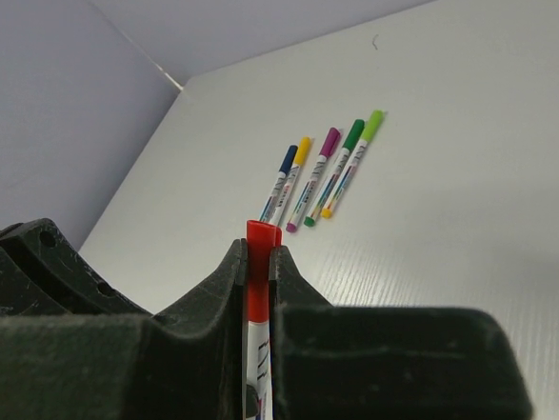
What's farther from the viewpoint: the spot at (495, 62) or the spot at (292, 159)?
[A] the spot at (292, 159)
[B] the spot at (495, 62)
A

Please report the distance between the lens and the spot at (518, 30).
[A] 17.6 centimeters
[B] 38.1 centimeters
B

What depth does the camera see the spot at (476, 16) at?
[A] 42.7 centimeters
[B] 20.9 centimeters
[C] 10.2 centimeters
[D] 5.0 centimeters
A

